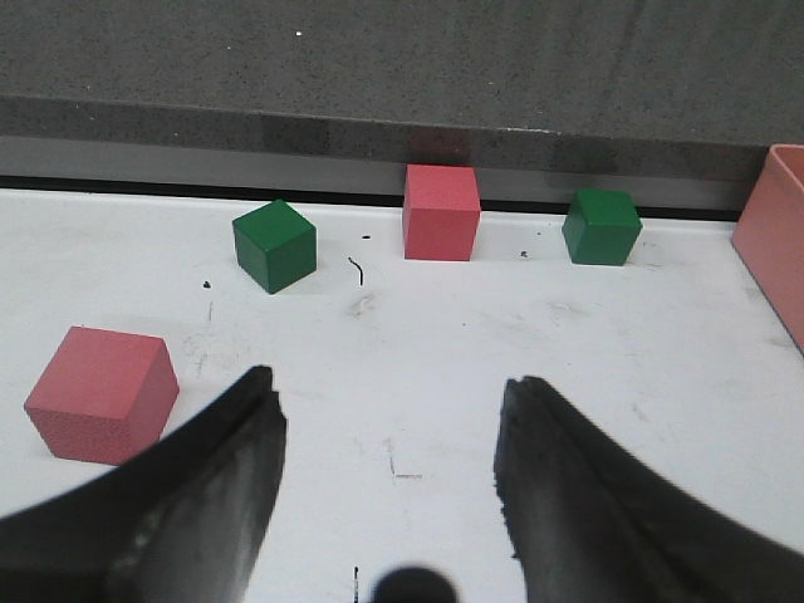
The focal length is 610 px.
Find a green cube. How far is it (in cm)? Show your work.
Pixel: (274, 239)
Edge pixels: (258, 209), (294, 282)
Size in the image = √((294 − 258)² + (282 − 209)²) = 81 px
Physical size ≈ 6.6 cm
Depth = focal length × physical size / size in the image = 610 × 6.6 / 81 = 49.7 cm
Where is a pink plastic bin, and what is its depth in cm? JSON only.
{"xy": [769, 233], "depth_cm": 54.1}
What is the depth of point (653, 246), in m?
0.587
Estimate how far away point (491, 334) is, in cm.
49.4
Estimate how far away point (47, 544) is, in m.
0.062
